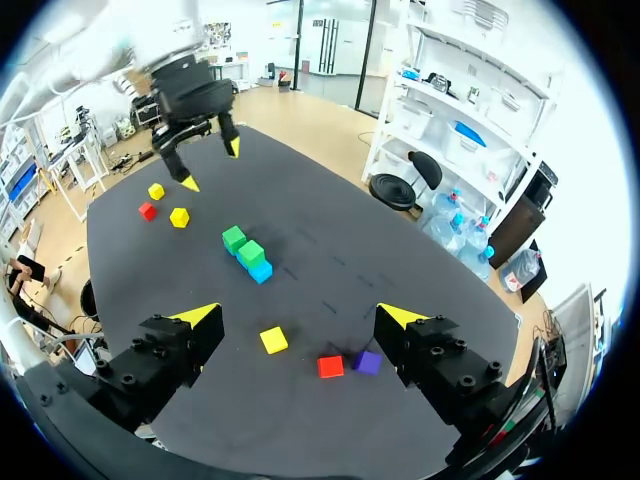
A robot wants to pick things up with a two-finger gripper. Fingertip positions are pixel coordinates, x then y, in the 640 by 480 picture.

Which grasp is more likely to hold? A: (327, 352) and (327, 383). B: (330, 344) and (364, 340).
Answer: A

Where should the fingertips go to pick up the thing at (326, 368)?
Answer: [[309, 369], [345, 365]]

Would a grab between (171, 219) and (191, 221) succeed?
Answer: Yes

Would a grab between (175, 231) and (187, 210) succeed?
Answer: Yes

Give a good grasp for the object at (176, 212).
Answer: [[169, 219], [193, 221]]

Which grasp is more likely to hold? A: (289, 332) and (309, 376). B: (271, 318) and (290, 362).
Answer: B

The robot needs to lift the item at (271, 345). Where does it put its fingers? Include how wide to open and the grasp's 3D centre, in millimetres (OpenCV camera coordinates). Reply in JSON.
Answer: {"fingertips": [[259, 348], [290, 336]], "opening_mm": 52, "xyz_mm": [-46, 163, 281]}

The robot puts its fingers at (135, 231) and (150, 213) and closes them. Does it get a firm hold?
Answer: No

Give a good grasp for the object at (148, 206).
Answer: [[141, 223], [157, 206]]

